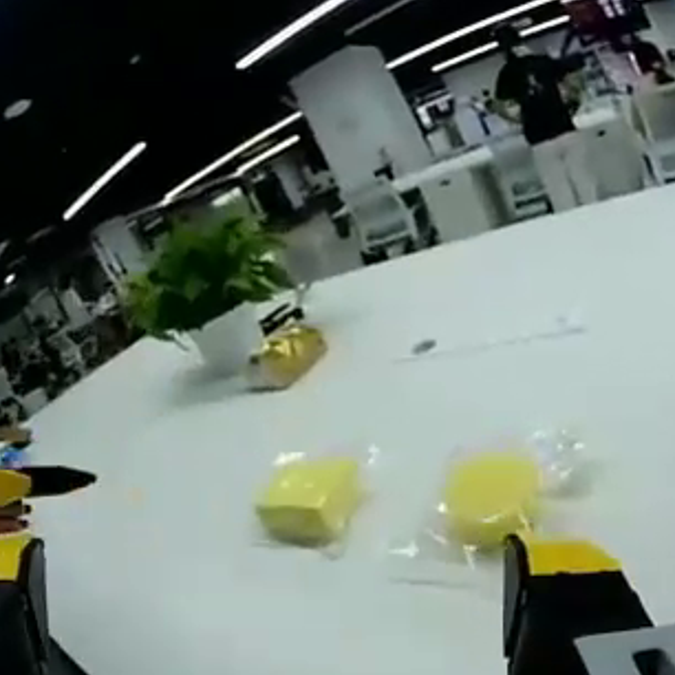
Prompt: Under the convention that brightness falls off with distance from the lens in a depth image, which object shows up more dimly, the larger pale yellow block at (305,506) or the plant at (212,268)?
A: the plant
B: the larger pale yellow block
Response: A

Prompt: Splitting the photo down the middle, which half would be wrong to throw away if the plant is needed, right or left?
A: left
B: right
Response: A

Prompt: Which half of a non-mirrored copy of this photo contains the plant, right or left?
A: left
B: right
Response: A

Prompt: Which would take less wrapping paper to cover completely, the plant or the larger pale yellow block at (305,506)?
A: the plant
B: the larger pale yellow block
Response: B

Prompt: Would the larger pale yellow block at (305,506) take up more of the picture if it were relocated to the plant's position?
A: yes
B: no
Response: B

